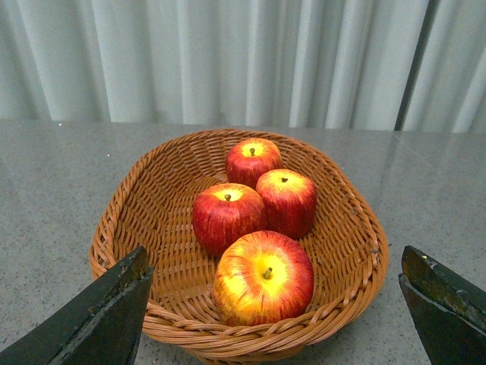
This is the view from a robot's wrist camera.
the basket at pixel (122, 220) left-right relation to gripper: left
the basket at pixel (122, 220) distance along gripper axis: 14 cm
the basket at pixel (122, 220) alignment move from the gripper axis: 12 cm to the left, 9 cm down
